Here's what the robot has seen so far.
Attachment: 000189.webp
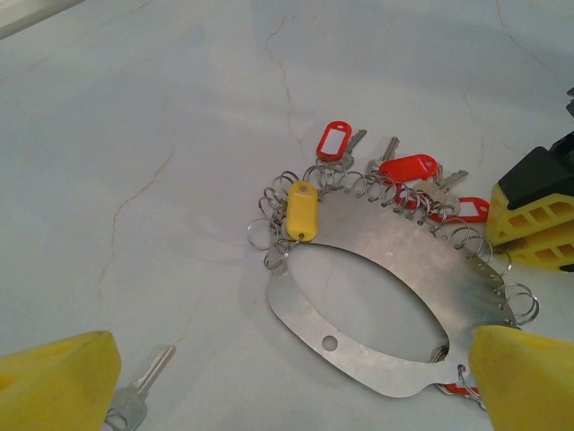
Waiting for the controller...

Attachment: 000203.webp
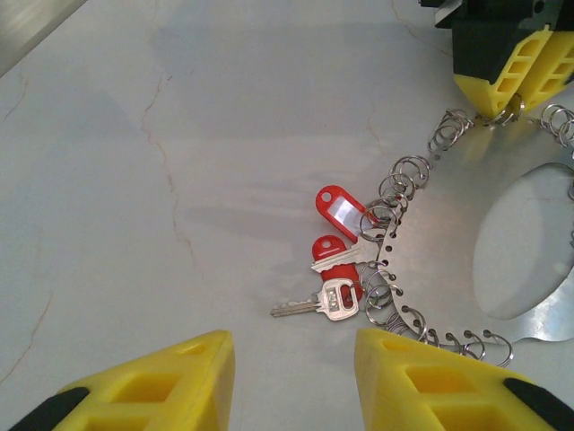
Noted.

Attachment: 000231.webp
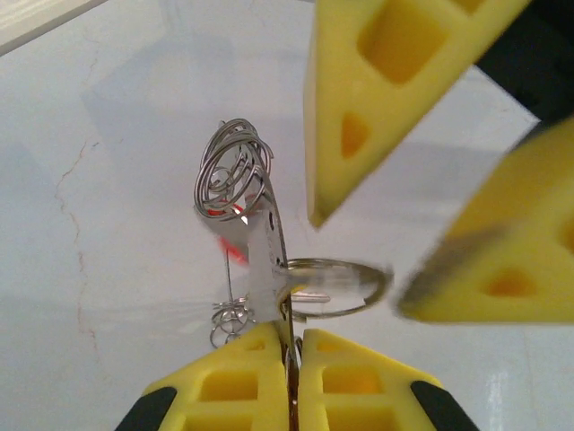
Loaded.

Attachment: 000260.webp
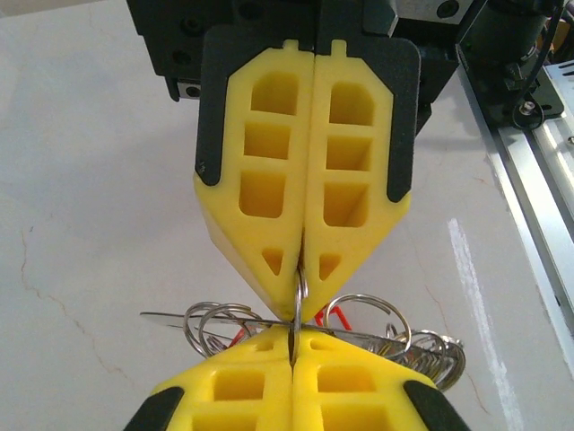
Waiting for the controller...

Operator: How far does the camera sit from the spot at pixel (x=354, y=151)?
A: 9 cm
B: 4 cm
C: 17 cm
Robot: A
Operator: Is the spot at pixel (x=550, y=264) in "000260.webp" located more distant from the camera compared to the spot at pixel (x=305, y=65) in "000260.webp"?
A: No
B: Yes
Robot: B
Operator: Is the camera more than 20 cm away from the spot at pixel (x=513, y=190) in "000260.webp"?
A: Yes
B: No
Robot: A
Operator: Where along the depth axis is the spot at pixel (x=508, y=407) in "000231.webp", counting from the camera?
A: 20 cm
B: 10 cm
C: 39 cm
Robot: A
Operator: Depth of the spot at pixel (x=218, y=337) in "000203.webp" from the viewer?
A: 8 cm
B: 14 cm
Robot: A
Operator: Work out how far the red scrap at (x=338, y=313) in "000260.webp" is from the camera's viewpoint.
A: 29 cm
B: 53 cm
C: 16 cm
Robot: A
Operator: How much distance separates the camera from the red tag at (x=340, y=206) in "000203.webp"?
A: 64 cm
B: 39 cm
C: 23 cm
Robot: C
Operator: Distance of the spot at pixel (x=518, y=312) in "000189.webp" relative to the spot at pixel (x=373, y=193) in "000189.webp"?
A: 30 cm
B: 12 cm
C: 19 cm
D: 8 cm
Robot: B
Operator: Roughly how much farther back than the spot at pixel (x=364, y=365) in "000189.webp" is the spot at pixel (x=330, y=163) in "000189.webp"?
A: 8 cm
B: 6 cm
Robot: A
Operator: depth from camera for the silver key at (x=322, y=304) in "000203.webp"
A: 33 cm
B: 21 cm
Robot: B
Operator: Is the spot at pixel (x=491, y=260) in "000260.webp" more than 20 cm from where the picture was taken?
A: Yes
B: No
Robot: A
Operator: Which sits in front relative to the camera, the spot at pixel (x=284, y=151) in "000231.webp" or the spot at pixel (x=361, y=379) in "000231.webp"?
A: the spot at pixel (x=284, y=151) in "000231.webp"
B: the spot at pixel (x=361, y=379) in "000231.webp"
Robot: B
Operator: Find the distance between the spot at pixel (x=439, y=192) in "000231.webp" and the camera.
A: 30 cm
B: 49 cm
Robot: A
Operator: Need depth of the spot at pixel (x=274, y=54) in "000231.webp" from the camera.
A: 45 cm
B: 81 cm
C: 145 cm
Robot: A
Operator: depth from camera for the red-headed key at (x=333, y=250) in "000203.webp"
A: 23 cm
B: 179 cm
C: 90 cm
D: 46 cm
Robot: A
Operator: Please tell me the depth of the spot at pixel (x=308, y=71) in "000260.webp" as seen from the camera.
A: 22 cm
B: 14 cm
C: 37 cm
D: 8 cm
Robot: D
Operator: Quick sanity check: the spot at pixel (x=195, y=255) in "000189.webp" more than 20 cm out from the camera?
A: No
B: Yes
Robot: B
